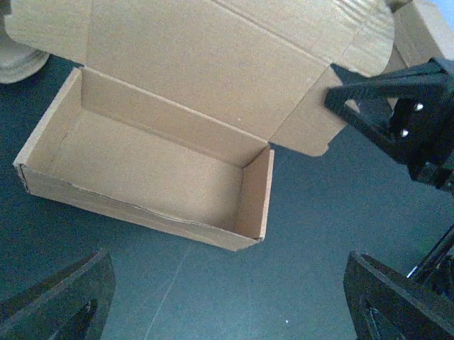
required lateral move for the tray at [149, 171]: left
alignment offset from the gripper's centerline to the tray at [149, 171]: left 8 cm / down 4 cm
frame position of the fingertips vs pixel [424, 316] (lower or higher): higher
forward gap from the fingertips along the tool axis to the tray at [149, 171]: 16 cm
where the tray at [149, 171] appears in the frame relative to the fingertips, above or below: above
